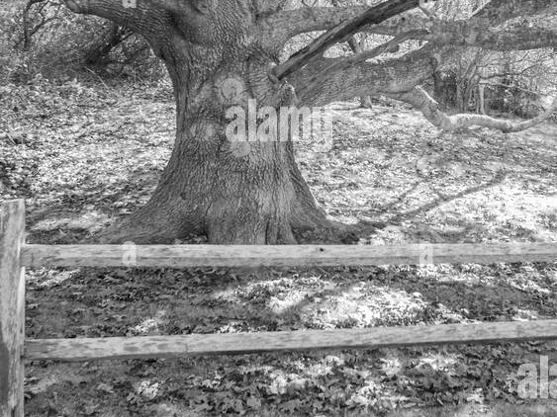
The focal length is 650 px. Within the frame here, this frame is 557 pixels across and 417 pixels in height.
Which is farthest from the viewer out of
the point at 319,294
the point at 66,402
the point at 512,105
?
the point at 512,105

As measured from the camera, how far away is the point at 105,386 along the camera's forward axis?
553 cm

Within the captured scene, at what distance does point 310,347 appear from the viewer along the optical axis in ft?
15.7

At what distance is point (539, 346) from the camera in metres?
6.83

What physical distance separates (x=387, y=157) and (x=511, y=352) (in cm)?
887

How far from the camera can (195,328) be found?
6790mm

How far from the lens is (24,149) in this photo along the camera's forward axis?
13012 mm

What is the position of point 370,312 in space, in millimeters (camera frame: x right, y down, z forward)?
(1015, 1140, 7280)

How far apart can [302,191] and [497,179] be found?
641 cm

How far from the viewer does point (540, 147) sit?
19.0 m

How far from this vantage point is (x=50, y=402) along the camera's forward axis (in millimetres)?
5255

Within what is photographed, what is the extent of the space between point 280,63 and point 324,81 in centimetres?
74

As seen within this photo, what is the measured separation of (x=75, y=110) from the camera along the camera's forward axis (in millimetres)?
16294

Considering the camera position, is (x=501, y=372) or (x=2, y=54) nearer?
(x=501, y=372)

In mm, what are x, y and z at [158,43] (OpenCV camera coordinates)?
(-1572, -2171, 8476)

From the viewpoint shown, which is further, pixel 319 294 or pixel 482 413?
pixel 319 294

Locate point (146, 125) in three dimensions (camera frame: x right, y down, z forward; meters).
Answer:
(-3.18, -2.04, 15.72)

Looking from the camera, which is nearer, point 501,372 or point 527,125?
point 501,372

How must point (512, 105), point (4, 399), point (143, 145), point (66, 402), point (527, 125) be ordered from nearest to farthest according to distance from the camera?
point (4, 399) → point (66, 402) → point (527, 125) → point (143, 145) → point (512, 105)

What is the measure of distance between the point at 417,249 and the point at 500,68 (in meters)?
19.7

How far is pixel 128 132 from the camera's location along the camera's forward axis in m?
15.0

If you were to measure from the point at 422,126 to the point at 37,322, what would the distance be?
1465 cm

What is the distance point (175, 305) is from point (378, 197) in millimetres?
5644
